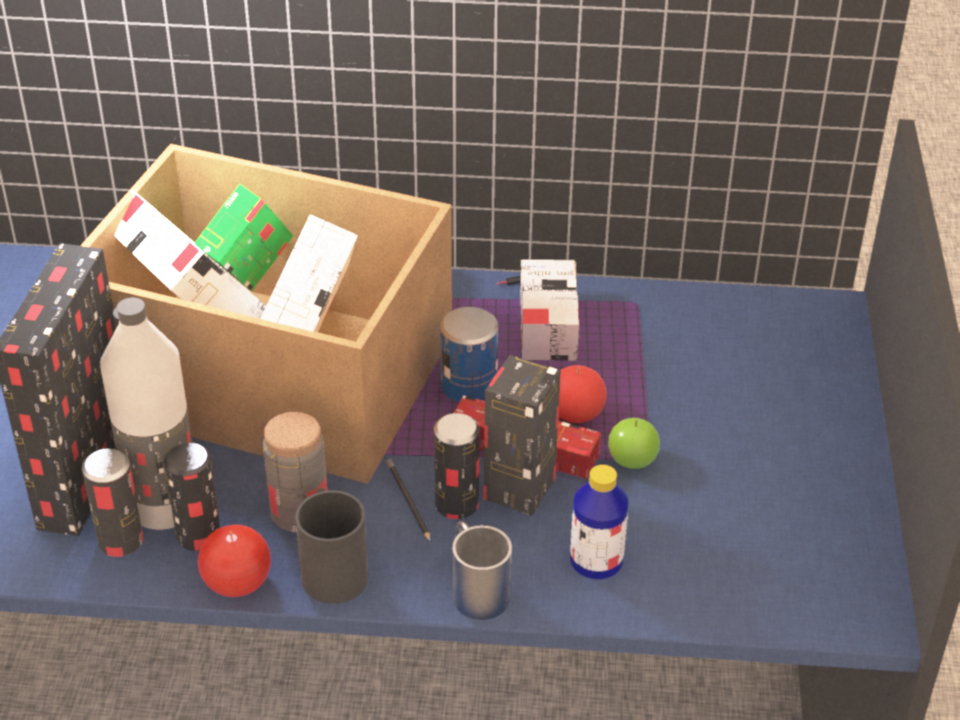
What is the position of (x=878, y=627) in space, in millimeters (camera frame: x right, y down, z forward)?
(454, 305, 1893)

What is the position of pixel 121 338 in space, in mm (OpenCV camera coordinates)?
(-396, -24, 1836)

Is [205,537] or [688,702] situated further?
[688,702]

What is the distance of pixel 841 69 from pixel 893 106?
185.5 cm

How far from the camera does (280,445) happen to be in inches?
75.06

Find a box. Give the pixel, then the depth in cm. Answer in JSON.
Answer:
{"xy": [311, 276], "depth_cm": 201.5}

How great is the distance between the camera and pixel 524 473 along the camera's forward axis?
1978 mm

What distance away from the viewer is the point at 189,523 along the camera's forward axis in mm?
1937

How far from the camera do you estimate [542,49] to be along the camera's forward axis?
7.681 ft

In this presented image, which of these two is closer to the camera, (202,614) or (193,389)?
(202,614)

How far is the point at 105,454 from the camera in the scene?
190.4cm

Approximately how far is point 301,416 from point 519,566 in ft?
1.021

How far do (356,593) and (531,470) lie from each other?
0.825 ft

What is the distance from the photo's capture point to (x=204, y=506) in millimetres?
1926

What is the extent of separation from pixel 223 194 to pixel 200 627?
0.924m

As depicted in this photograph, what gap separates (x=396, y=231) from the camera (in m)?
2.171

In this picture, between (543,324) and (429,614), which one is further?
(543,324)

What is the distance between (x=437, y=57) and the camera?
7.753 feet
